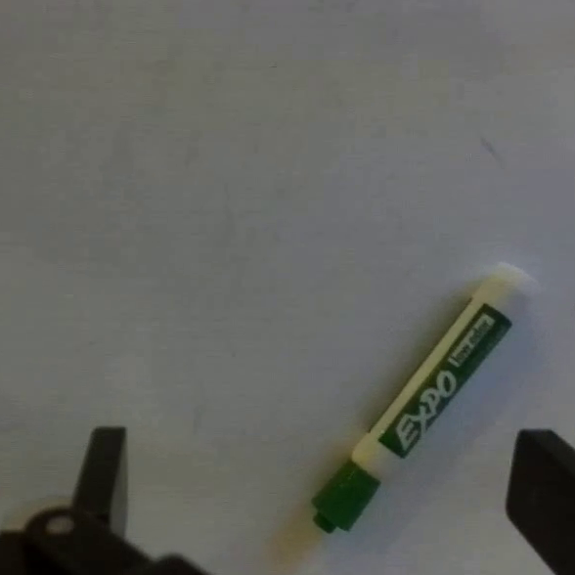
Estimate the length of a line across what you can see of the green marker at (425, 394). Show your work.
Physical size ≈ 12.8 cm
Edge pixels: (322, 527), (522, 272)
Apparent size = √((522 - 322)² + (527 - 272)²) = 324 px
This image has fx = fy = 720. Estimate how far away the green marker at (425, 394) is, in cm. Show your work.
Distance from the camera = focal length · physical size / apparent size = 720 · 12.8 / 324 = 28.4 cm
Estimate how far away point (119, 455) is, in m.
0.142
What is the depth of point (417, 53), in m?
0.267
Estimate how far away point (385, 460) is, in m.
0.279
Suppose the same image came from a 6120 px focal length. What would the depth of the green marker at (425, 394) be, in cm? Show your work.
Distance from the camera = focal length · physical size / apparent size = 6120 · 12.8 / 324 = 241.8 cm
